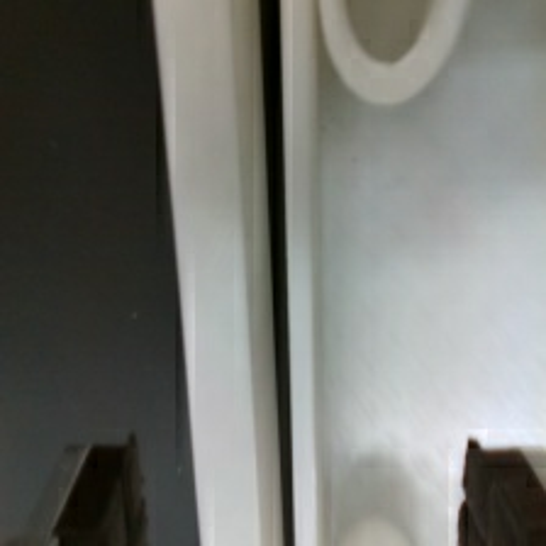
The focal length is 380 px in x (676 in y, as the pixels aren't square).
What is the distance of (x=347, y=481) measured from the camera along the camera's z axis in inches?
5.50

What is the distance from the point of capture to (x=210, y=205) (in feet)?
0.344

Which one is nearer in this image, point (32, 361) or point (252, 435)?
point (252, 435)

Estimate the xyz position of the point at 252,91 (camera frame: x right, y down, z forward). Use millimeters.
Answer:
(-7, -28, 108)

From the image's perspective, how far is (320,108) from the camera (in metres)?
0.119

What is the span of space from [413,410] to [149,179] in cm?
10.3

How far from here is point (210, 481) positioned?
0.121 meters

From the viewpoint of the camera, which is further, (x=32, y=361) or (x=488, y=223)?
(x=32, y=361)

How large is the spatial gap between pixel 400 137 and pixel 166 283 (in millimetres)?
88

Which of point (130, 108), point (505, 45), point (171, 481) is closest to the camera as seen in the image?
point (505, 45)

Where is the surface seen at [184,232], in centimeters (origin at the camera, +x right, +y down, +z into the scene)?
(-2.6, -0.6, 10.8)

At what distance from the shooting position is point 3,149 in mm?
152

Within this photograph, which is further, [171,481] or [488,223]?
[171,481]

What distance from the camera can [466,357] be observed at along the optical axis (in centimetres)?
12.4

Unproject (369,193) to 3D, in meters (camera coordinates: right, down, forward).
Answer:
(0.029, -0.013, 0.121)

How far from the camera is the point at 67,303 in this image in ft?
0.515

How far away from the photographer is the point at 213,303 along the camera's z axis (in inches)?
4.33

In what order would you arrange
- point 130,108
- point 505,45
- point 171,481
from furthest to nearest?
1. point 171,481
2. point 130,108
3. point 505,45

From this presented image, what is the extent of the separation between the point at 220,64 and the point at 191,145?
1.5 cm

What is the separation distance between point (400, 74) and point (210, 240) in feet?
0.193

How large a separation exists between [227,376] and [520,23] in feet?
0.322

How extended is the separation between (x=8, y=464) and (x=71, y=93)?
10.6 centimetres

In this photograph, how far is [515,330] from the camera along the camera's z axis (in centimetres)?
11.9
